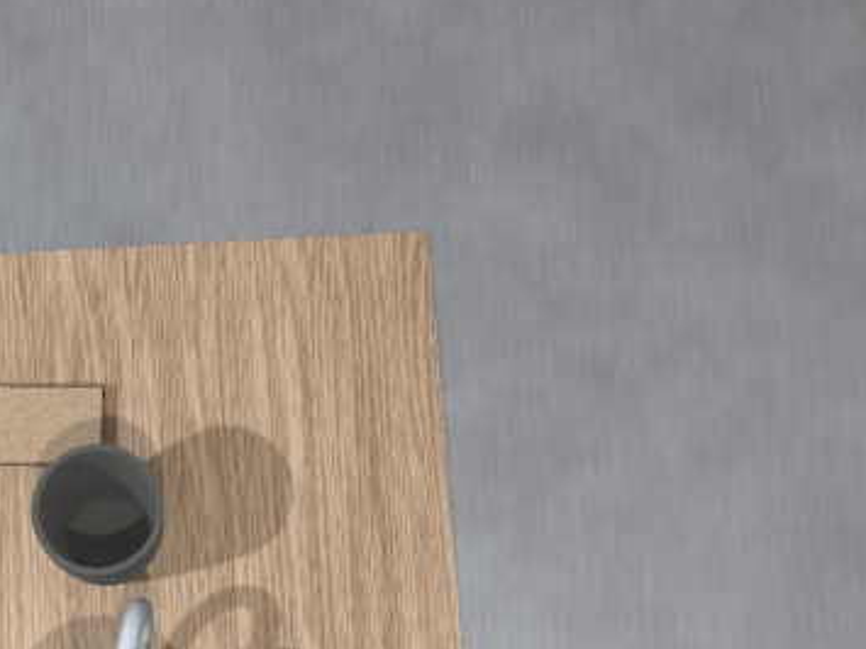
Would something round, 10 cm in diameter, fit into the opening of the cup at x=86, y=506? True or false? false
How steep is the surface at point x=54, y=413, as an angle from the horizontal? ~0°
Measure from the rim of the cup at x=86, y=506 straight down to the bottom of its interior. ~8 cm
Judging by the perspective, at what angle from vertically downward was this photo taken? ~16°
